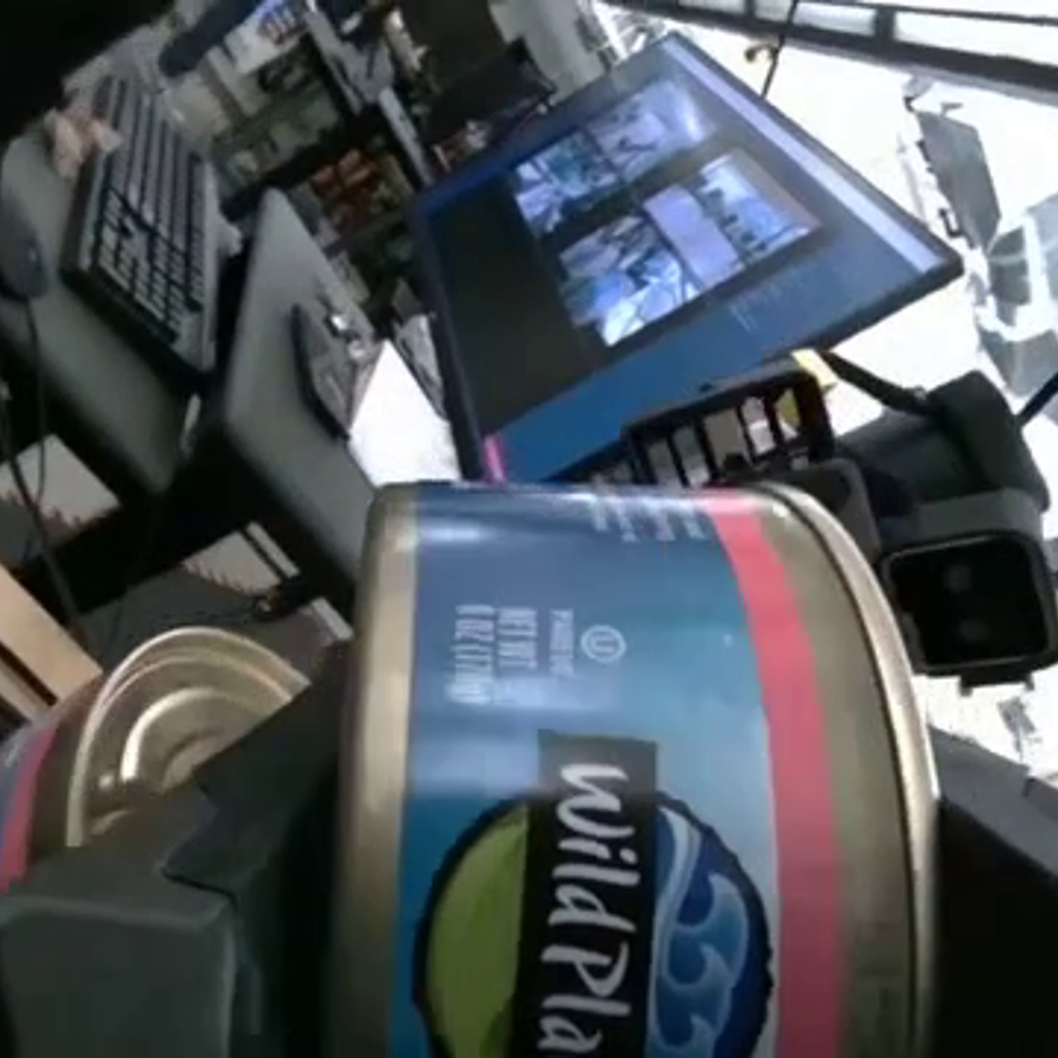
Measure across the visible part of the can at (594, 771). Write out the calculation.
True span: about 4.6 cm
Edge pixels: (345, 771), (930, 771)
Apparent span = 930 - 345 = 585 px
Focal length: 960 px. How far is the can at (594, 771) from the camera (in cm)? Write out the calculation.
Distance from the camera = focal length * true span / apparent span = 960 * 4.6 / 585 = 7.5 cm
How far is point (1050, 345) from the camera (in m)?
3.72
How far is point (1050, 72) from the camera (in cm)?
226.7
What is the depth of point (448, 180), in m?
1.16
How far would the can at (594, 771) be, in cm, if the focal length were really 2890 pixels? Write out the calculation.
Distance from the camera = focal length * true span / apparent span = 2890 * 4.6 / 585 = 22.7 cm
